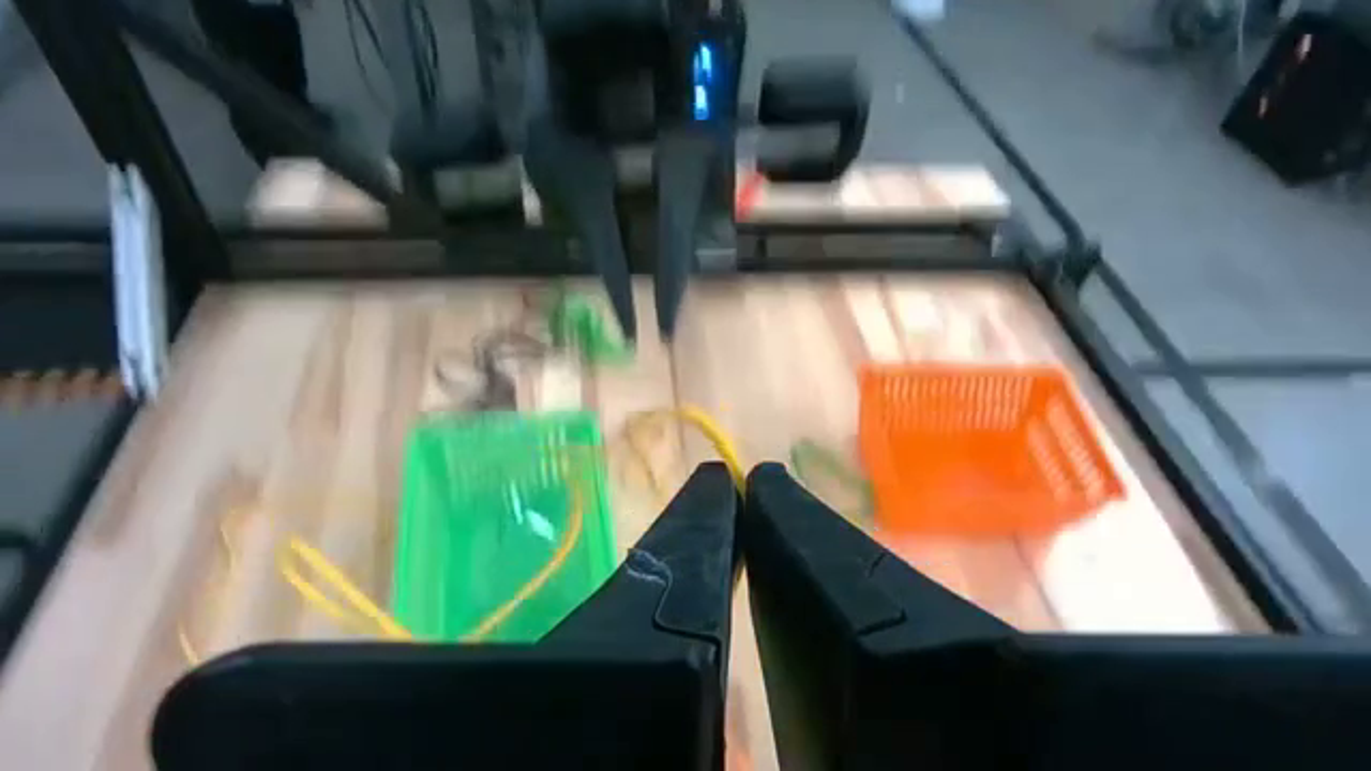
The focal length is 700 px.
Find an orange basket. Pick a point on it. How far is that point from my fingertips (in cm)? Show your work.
Where the fingertips would meet: pixel (749, 498), depth: about 10.9 cm
Orange basket: pixel (982, 452), depth: about 51.3 cm
Forward = object depth - fingertip depth = 51.3 - 10.9 = 40.4 cm
Right of the fingertips: about 21.1 cm
Down from the fingertips: about 3.5 cm
Straight-line distance = sqrt(forward^2 + right^2 + down^2) = sqrt(40.4^2 + 21.1^2 + 3.5^2) = 45.7 cm
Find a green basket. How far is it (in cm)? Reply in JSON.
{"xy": [502, 467], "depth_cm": 45.0}
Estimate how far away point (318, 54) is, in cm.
243.4
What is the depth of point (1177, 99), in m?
3.009
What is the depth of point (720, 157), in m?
0.272
